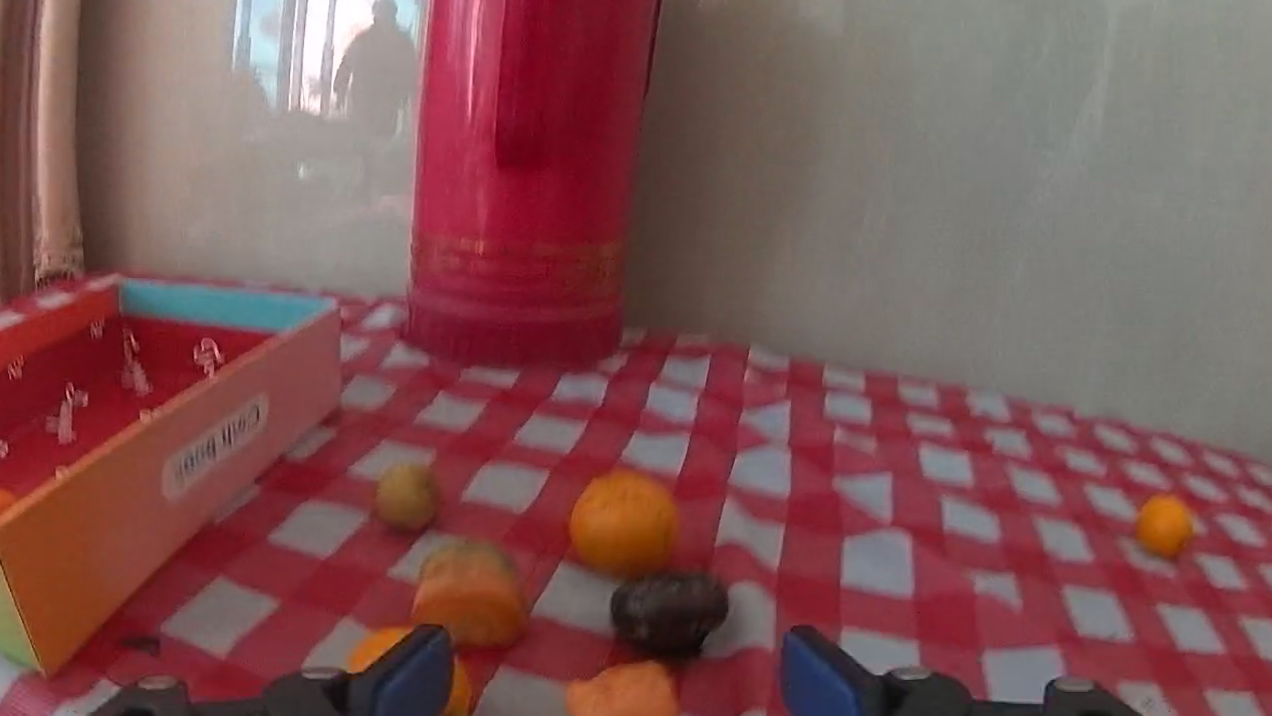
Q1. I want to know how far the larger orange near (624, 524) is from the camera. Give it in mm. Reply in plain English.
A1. I'd estimate 258 mm.

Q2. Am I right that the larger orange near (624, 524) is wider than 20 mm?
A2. Yes.

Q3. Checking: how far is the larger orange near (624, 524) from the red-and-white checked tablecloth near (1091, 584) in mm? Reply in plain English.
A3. approx 219 mm

